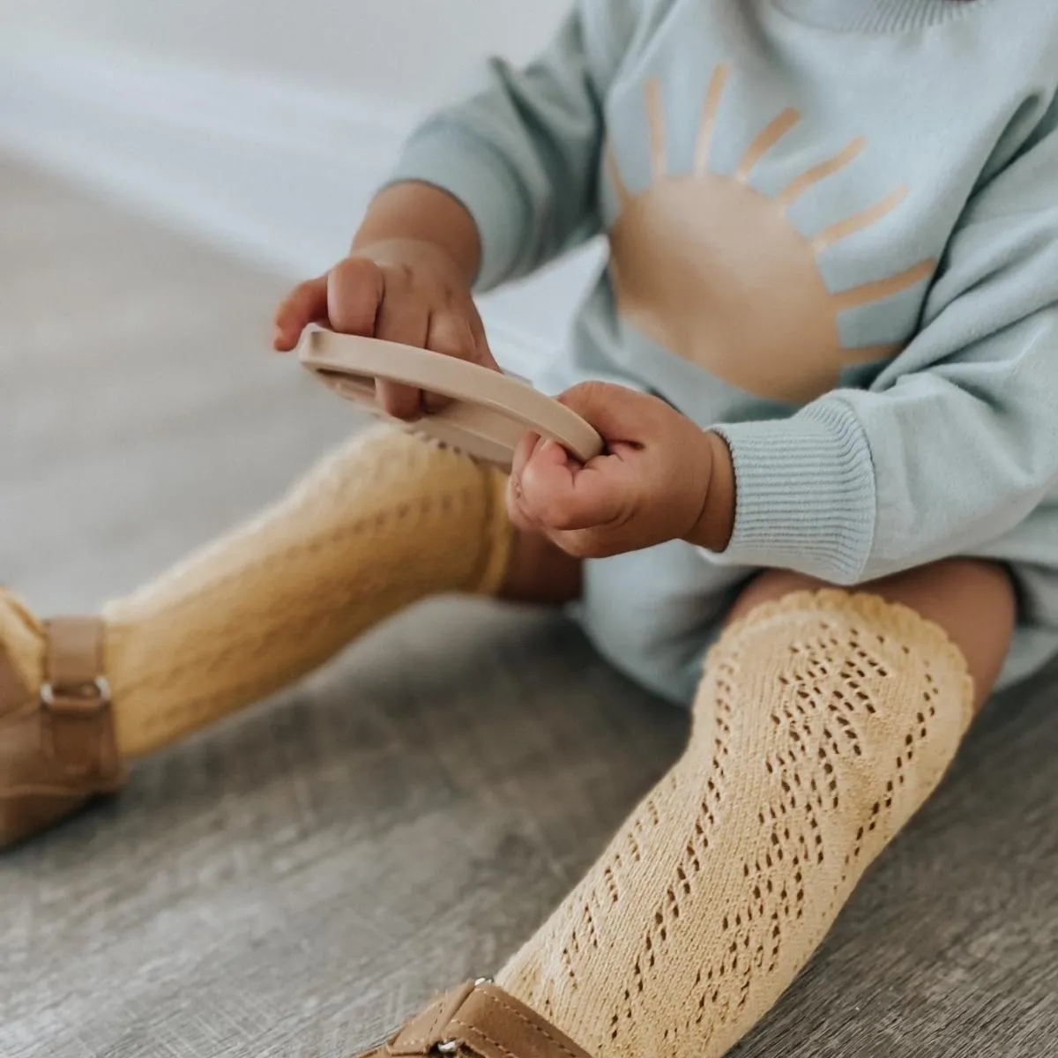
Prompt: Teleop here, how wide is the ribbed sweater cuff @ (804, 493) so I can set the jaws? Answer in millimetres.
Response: Around 50 millimetres.

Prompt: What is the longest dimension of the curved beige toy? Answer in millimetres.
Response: Around 93 millimetres.

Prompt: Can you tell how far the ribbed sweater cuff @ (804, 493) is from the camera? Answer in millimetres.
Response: Around 584 millimetres.

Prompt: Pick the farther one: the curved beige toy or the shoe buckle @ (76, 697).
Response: The shoe buckle.

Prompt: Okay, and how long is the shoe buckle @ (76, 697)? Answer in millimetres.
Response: Around 24 millimetres.

